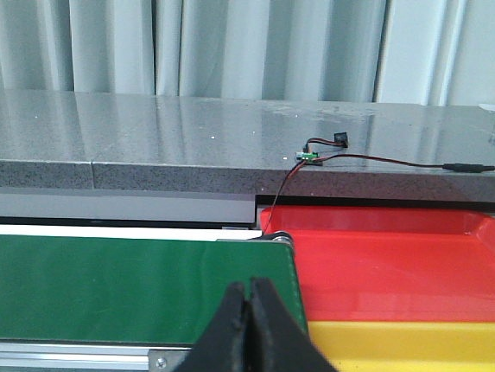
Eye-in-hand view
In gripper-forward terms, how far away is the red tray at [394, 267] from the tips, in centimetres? 36.1 centimetres
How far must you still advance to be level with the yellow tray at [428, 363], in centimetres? 19.9 centimetres
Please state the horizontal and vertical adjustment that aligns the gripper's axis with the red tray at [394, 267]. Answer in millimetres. right by 175 millimetres, then down by 191 millimetres
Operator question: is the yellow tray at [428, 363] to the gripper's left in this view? no
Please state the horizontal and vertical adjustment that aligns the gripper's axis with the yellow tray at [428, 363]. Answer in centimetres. right by 15.3 centimetres, then down by 19.2 centimetres
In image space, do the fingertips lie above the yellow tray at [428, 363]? yes
